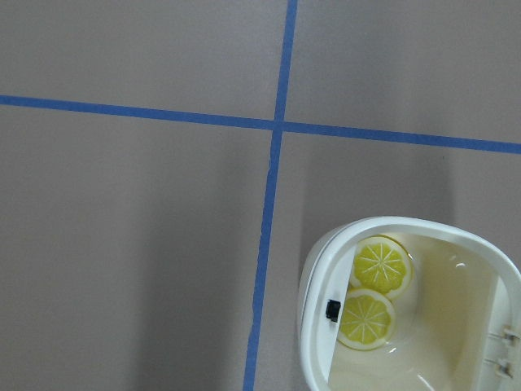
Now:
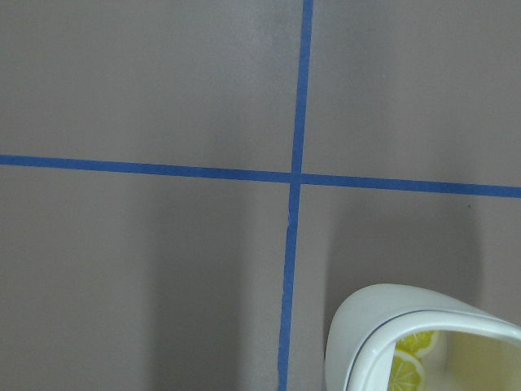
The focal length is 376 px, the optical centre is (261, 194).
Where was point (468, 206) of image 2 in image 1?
[442, 157]
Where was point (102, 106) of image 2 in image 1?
[98, 52]
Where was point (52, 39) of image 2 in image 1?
out of view
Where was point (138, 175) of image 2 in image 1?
[128, 118]
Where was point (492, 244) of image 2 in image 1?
[463, 194]
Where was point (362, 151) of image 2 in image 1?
[342, 103]
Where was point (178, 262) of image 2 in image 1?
[162, 201]
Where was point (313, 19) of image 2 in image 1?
out of view
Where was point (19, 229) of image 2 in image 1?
[11, 165]
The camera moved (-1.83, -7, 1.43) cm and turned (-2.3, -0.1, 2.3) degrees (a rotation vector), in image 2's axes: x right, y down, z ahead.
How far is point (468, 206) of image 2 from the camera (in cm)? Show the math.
Match in image 1: (442, 157)
Lens distortion: small
Without the rotation = (442, 157) rotated by (2.3, 0.1, -2.3) degrees = (442, 134)
Parallax in y = 134 - 206 = -72 px
Pixels from centre = 134 - 194 = -60 px
Depth = (focal length * move down - pixels from centre * move ahead) / parallax = (376 * (-7) - (-60) * 1.43) / (-72) = (-2632 - (-85.8)) / (-72) = -2546.2 / (-72) = 35.4 cm
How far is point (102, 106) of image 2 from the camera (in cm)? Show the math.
Match in image 1: (98, 52)
Lens distortion: small
Without the rotation = (98, 52) rotated by (2.3, 0.1, -2.3) degrees = (90, 41)
Parallax in y = 41 - 106 = -65 px
Pixels from centre = 41 - 194 = -153 px
Depth = (focal length * move down - pixels from centre * move ahead) / parallax = (376 * (-7) - (-153) * 1.43) / (-65) = (-2632 - (-218.79)) / (-65) = -2413.21 / (-65) = 37.1 cm
